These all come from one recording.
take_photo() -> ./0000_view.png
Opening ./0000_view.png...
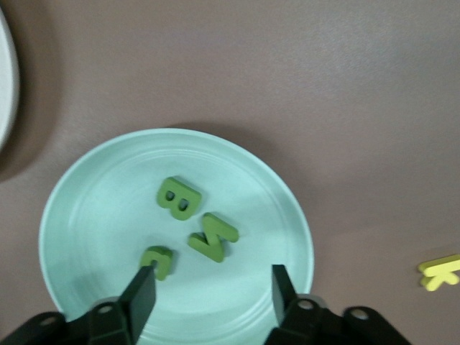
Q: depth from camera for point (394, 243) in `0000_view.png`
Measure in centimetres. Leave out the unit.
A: 21.8
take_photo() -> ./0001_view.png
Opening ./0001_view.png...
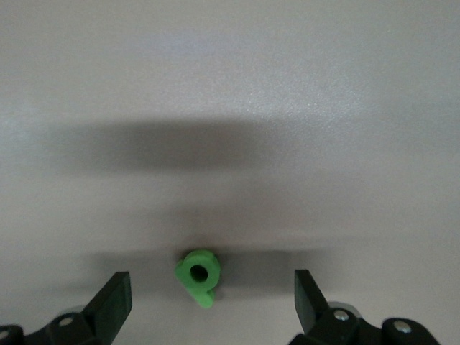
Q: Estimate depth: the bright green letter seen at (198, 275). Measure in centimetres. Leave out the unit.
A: 16.9
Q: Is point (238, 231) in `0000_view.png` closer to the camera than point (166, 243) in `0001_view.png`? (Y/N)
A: N.
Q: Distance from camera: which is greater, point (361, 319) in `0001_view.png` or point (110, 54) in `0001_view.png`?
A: point (110, 54) in `0001_view.png`
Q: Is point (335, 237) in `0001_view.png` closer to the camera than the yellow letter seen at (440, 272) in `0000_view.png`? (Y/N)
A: Y.
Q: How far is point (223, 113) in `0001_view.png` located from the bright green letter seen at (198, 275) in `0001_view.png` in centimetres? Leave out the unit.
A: 9.8
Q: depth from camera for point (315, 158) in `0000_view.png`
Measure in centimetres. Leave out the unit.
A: 20.4
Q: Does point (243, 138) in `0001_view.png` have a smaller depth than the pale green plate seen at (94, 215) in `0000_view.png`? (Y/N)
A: Y.
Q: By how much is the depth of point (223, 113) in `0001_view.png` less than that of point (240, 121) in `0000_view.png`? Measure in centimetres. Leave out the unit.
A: 4.4
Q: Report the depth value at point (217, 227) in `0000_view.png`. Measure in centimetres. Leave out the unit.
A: 20.6
